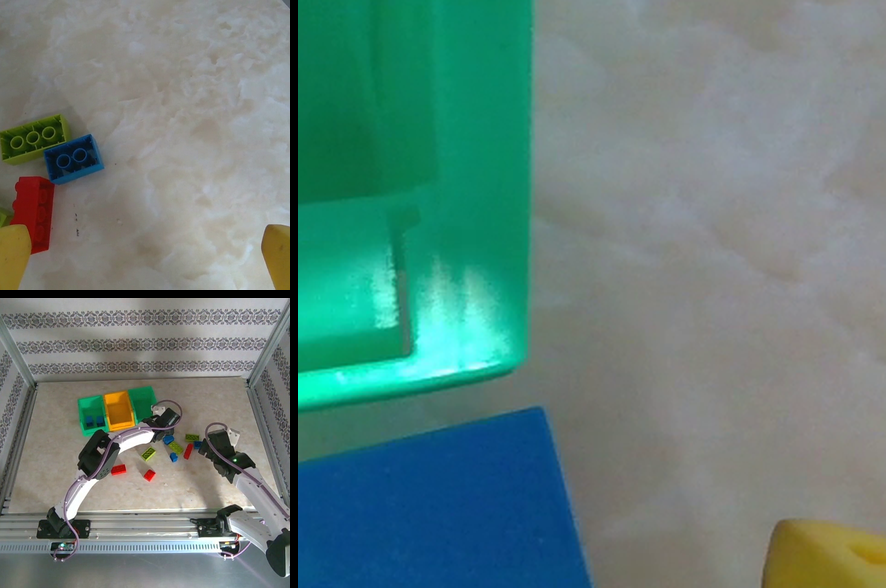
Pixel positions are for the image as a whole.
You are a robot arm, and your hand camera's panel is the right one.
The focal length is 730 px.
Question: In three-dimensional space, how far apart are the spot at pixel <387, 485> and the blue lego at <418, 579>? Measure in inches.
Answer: ~0.4 inches

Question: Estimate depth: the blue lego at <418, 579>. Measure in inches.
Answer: About 3.3 inches.

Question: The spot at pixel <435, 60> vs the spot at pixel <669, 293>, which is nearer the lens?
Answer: The spot at pixel <435, 60> is in front.

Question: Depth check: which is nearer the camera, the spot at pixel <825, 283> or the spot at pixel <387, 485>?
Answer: Closer: the spot at pixel <387, 485>

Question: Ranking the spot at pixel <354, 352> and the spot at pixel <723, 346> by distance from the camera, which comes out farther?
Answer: The spot at pixel <723, 346> is further away.

